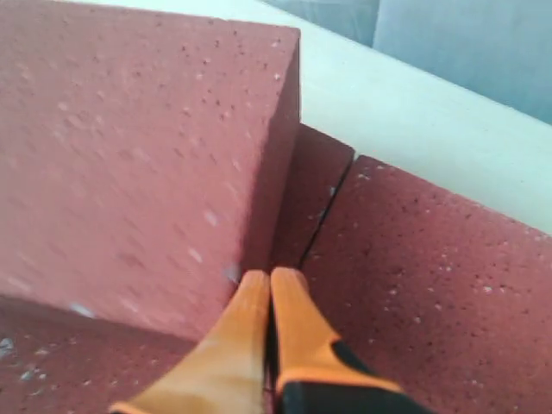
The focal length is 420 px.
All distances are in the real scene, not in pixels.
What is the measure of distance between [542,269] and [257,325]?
155 millimetres

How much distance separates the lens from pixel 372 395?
6.4cm

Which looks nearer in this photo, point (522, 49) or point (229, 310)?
point (229, 310)

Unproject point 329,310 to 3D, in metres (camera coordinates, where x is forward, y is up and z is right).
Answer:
(0.192, -0.055, 0.024)

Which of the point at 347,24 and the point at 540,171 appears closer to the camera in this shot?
the point at 540,171

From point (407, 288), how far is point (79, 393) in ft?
0.51

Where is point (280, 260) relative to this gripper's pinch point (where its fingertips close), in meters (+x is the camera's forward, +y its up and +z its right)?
(0.079, -0.001, 0.003)

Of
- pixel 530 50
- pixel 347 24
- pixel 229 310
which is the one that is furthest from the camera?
pixel 347 24

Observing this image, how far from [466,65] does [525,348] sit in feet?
0.57

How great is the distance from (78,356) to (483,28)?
27.6cm

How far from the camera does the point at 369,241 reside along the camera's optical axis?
0.20m

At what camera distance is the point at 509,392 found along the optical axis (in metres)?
0.18

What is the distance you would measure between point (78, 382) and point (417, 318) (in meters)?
0.16

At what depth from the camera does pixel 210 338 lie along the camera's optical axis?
0.08 metres

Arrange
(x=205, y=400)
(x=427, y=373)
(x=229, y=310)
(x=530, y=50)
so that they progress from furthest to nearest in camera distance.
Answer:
(x=530, y=50)
(x=427, y=373)
(x=229, y=310)
(x=205, y=400)

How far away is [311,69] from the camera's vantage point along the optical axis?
0.27m

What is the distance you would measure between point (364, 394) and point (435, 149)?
0.695 ft

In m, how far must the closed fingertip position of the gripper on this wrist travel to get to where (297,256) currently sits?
0.08

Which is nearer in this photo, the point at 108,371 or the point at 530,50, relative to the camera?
the point at 108,371

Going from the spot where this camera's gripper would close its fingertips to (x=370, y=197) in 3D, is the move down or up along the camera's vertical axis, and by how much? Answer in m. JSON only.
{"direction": "up", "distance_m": 0.028}

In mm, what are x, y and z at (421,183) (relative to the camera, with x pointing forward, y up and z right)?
(200, 3, 69)

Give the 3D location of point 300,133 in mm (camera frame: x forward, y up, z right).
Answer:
(213, 28, 13)

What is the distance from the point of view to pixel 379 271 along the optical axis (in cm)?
19.3

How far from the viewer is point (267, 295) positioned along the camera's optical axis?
99 millimetres

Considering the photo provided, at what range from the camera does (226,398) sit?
6.1 cm

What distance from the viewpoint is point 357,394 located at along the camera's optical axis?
64mm

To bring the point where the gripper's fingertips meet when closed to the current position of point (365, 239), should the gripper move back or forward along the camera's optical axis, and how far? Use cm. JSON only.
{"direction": "forward", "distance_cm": 7.7}
